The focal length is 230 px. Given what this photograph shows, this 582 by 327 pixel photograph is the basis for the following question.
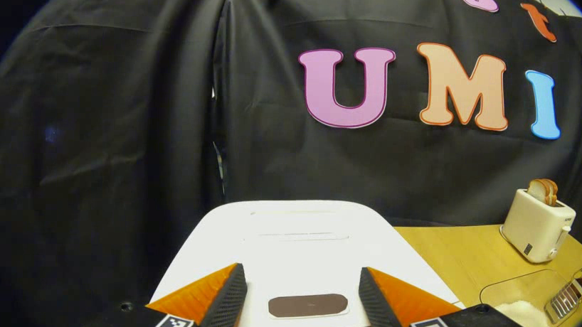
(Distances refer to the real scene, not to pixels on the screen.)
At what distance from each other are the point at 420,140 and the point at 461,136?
0.484 ft

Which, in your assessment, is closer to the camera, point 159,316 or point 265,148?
point 159,316

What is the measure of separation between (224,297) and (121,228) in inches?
19.42

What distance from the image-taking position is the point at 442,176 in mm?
611

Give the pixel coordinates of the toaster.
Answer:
(538, 223)

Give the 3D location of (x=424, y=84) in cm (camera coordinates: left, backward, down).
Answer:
(-40.9, -58.3, -28.9)

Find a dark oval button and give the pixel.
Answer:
(307, 305)

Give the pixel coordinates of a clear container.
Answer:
(521, 298)

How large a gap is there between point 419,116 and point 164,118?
29.22 inches

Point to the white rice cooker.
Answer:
(307, 234)

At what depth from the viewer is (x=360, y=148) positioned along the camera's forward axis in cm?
68.6

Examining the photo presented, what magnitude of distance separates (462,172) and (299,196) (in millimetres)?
560

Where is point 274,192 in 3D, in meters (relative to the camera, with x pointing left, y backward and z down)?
(0.054, -0.748, 0.108)

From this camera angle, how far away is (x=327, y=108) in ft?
2.274

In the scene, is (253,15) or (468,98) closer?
(468,98)

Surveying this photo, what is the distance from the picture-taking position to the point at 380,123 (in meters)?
0.654

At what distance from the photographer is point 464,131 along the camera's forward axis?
0.567 m

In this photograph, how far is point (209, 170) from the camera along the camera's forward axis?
0.696 metres

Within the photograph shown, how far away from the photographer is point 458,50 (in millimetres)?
523

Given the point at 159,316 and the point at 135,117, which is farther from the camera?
the point at 135,117

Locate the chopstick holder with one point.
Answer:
(565, 298)

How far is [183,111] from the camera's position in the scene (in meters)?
0.597
